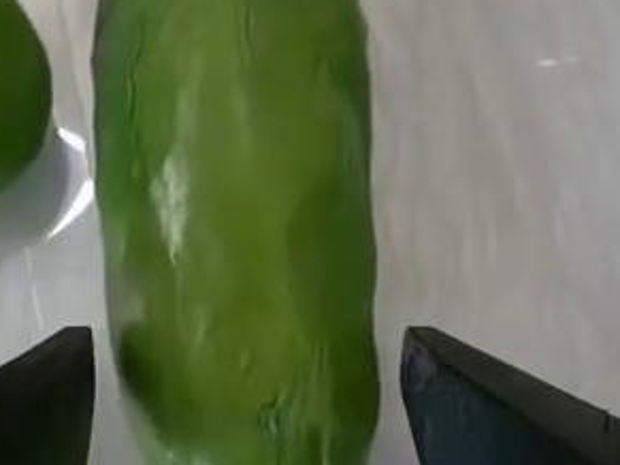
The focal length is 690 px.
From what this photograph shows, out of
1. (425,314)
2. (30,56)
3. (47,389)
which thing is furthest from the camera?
(425,314)

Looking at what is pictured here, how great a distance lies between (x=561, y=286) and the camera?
14.5cm

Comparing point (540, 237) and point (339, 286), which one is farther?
point (540, 237)

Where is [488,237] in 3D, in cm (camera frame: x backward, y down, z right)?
(-14.3, 0.1, 3.4)

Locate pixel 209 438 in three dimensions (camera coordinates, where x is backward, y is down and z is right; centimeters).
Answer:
(-8.6, 2.6, -1.3)

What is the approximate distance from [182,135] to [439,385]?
0.048 m

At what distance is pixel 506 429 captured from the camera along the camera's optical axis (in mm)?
81

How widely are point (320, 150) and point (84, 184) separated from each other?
0.053 m

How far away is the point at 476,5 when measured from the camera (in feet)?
0.509

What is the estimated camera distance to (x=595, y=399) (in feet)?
0.463

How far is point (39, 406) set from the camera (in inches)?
2.88

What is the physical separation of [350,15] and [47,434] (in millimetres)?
69

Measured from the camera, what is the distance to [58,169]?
123 millimetres

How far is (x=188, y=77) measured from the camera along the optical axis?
0.090 m

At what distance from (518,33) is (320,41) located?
0.076m

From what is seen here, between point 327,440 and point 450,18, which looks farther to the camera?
point 450,18

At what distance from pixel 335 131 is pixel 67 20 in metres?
0.068

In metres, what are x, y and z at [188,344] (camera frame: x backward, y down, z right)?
(-0.087, 0.014, -0.016)

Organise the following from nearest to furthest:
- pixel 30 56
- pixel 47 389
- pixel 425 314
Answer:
pixel 47 389 < pixel 30 56 < pixel 425 314

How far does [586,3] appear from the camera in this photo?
163 mm

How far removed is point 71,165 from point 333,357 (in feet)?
0.214

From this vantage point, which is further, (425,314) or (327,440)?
(425,314)

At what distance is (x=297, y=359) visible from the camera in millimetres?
87
